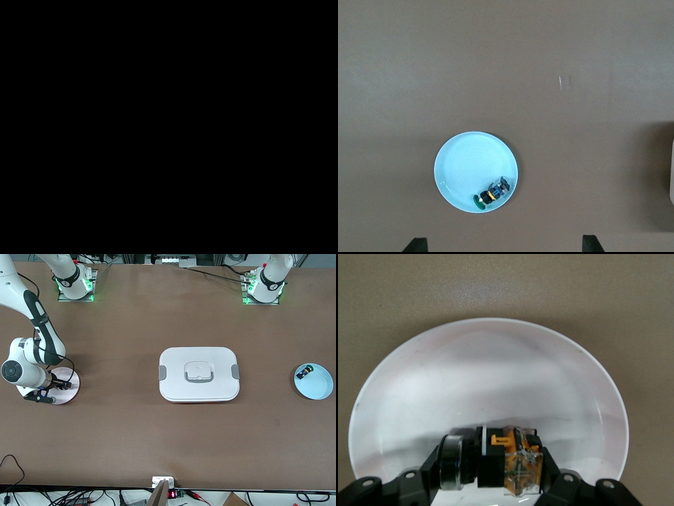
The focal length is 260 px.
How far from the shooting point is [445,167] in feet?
1.950

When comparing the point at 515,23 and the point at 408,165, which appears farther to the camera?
the point at 408,165

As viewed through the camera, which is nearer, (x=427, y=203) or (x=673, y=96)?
(x=673, y=96)

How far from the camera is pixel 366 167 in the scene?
2.022ft

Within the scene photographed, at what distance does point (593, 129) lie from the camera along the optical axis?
0.556m

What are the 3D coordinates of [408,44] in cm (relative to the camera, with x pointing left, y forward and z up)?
(20.5, 58.0, 17.2)

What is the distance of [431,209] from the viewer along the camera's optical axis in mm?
610

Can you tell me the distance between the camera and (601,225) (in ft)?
1.880

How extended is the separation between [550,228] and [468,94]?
355 millimetres

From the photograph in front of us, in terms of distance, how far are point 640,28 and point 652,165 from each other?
0.959 feet

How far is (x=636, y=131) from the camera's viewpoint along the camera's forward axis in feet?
1.794

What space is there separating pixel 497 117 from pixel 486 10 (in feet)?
0.724

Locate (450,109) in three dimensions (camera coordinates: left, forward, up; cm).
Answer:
(12.0, 58.4, 3.4)

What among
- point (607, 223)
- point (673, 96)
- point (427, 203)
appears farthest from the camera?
point (427, 203)

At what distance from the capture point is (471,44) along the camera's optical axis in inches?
22.31

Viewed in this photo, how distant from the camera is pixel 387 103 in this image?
23.50 inches

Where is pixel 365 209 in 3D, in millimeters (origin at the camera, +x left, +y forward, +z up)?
(332, 627, -198)

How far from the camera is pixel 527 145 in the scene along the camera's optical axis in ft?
1.882

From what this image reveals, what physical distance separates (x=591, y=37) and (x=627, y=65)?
0.316ft

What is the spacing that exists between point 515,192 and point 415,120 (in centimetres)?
27.5

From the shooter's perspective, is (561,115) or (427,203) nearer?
(561,115)

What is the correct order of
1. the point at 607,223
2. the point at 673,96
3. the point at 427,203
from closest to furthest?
the point at 673,96 < the point at 607,223 < the point at 427,203

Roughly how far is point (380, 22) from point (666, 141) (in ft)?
2.171
